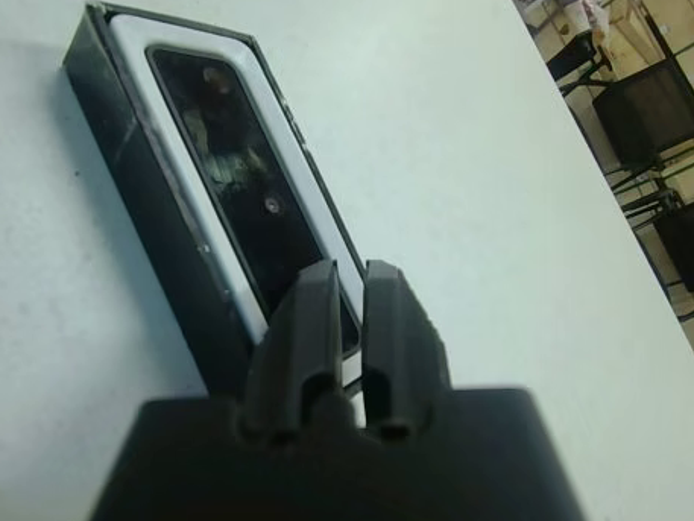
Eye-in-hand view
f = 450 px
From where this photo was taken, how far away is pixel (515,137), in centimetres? around 38.1 cm
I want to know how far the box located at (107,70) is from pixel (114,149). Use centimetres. around 1.7 cm
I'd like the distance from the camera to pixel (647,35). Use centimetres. around 268.8 cm
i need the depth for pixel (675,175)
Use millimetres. around 2362 mm
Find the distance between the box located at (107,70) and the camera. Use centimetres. around 10.3 cm
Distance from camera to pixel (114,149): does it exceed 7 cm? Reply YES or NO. YES
